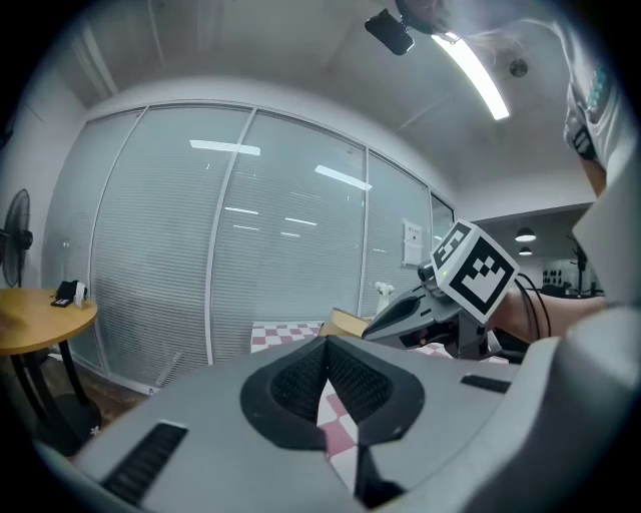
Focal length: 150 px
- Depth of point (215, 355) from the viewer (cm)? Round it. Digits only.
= 76
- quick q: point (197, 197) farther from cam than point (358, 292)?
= Nope
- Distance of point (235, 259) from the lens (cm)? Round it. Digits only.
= 86
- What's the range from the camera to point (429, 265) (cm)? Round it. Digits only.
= 16
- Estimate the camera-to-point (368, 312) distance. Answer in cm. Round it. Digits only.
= 122
